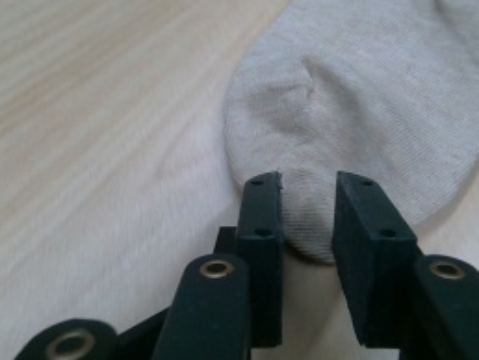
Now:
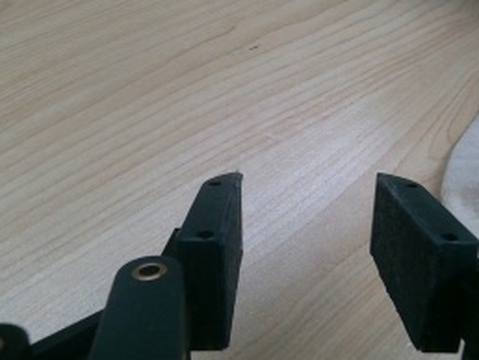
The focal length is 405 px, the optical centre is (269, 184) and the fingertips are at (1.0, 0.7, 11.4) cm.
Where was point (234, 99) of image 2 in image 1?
out of view
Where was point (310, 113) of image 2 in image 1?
[67, 74]
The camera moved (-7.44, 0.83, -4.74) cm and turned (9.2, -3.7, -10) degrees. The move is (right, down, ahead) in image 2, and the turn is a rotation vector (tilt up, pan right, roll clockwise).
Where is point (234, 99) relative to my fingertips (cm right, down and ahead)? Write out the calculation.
In image 1: out of view, so can't triangulate
Depth by eye: about 19.6 cm
Right of the camera = (x - centre x) * depth / focal length = (234 - 269) * 19.6 / 405 = -1.7 cm
Down from the camera = (y - centre y) * depth / focal length = (99 - 184) * 19.6 / 405 = -4.1 cm
Offset = (right, down, depth) - fingertips = (-1.7, -4.1, 19.6) - (1.0, 0.7, 11.4) = (-2.7, -4.8, 8.2) cm
Between the fingers? no
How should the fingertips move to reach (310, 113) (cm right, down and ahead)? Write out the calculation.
In image 1: (67, 74)
Lens distortion: small
Corrected for the turn = (67, 74) rotated by (-9.2, 3.7, 10) degrees = (120, 114)
Parallax in x = 120 - 310 = -190 px
Pixels from centre = 120 - 269 = -149 px
Depth = (focal length * move right - pixels from centre * move ahead) / parallax = (405 * (-7.44) - (-149) * (-4.74)) / (-190) = (-3013.2 - 706.26) / (-190) = -3719.46 / (-190) = 19.6 cm
Right of the camera = (x - centre x) * depth / focal length = (310 - 269) * 19.6 / 405 = 2.0 cm
Down from the camera = (y - centre y) * depth / focal length = (113 - 184) * 19.6 / 405 = -3.4 cm
Offset = (right, down, depth) - fingertips = (2.0, -3.4, 19.6) - (1.0, 0.7, 11.4) = (1.0, -4.1, 8.2) cm
Between the fingers? no
